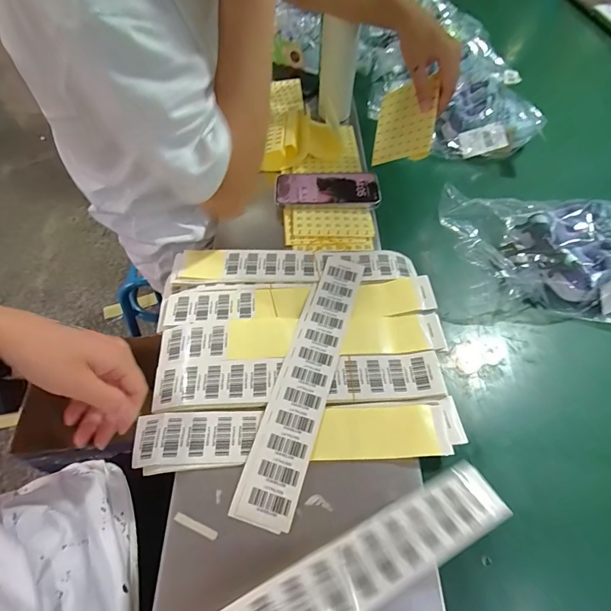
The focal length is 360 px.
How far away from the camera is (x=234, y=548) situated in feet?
1.501

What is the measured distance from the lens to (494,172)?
678 mm

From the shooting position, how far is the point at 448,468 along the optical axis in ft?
1.255

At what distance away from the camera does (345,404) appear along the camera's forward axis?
38.8 centimetres

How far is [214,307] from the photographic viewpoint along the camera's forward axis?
1.488 feet

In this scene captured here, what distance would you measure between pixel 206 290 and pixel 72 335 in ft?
0.599

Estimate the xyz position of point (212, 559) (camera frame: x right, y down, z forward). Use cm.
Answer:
(-11.6, 31.8, 45.0)

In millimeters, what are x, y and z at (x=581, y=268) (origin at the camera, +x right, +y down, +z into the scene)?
(353, -47, 470)

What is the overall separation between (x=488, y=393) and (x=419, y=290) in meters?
0.147

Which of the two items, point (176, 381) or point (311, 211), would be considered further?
point (311, 211)

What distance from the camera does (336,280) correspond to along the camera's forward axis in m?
0.475

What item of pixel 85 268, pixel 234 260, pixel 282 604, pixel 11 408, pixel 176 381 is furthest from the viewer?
pixel 85 268

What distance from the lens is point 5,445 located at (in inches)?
38.93

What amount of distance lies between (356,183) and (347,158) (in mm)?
80

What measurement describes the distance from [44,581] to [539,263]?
0.639 meters

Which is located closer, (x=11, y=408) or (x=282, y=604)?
(x=282, y=604)

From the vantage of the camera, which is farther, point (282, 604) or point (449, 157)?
point (449, 157)

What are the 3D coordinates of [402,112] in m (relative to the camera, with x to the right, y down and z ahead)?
(0.147, -0.291, 0.556)

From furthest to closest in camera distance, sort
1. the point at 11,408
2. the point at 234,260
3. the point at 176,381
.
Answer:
the point at 234,260 → the point at 176,381 → the point at 11,408

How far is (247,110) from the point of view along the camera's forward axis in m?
0.458

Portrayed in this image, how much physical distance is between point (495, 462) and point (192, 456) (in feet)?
1.071

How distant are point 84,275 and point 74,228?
10.06 inches

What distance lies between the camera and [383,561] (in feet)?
0.967
